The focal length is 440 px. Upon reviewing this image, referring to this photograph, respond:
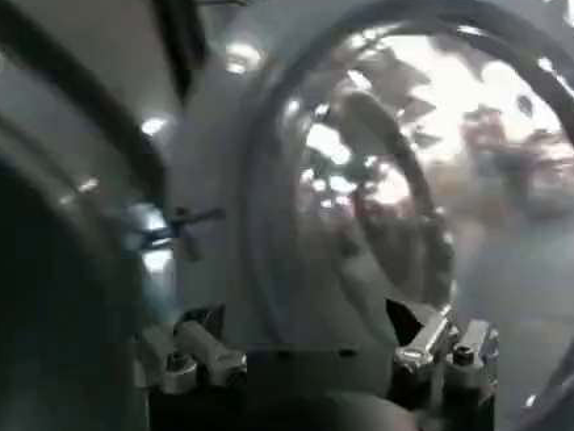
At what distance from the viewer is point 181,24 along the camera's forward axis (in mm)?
546

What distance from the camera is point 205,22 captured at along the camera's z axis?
1.789ft

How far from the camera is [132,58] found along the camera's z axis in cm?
39.6

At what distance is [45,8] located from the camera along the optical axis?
336 mm

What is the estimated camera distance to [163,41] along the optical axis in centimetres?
44.8

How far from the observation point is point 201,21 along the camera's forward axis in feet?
1.79
